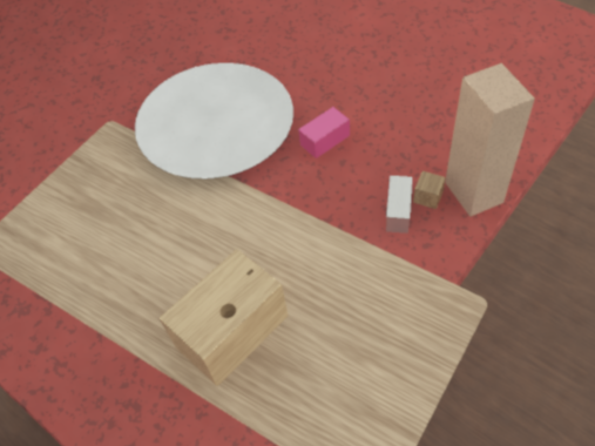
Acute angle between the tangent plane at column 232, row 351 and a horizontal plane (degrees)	90
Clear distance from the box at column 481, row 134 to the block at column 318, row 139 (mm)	156
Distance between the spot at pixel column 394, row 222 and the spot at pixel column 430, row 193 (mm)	62
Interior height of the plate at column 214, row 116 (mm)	13
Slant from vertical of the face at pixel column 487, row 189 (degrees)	0
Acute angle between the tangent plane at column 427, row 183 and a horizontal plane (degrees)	0
